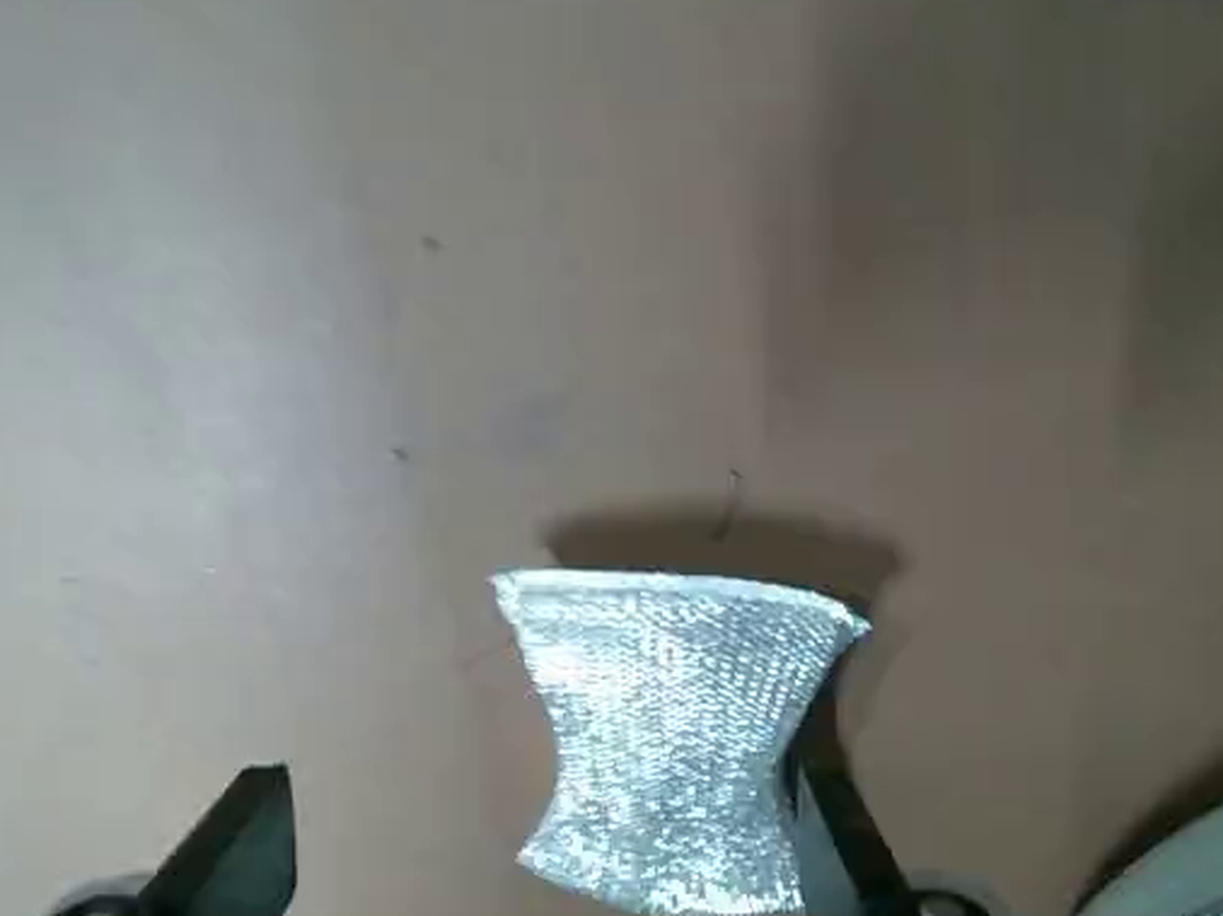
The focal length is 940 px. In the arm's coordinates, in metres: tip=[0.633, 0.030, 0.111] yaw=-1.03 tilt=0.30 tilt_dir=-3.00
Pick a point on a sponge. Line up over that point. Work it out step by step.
Sponge: at (673, 743)
Going straight down, the gripper lands at: (620, 505)
Error right in the picture ≈ 0.017 m
Error up in the picture ≈ -0.069 m
Picture right, in the arm's axes = (cos(yaw), sin(yaw)) = (cos(-1.03), sin(-1.03)) = (0.515, -0.857)
Picture up, in the arm's axes = (-sin(yaw), cos(yaw)) = (0.857, 0.515)
Move = error right × picture right + error up × picture up = 0.017 × (0.515, -0.857) + (-0.069) × (0.857, 0.515) = (-0.050, -0.050) m
Target = tip + move = (0.633, 0.030) + (-0.050, -0.050) = (0.583, -0.020) m
Distance to move = √((-0.050)² + (-0.050)²) = 0.071 m
Already lined up (within 0.02 m)? 0.071 ≥ 0.02, so no
